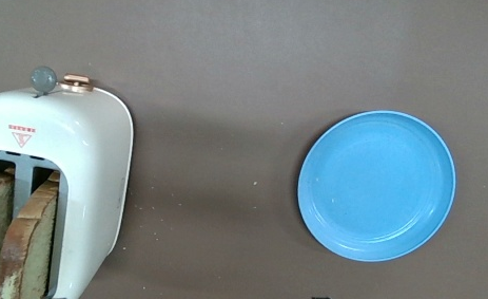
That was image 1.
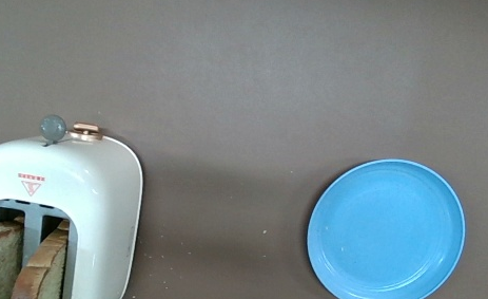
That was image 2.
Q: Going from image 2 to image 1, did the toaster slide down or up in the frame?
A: Up
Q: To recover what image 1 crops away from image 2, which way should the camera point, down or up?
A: Up
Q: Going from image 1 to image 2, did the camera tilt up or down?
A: Up
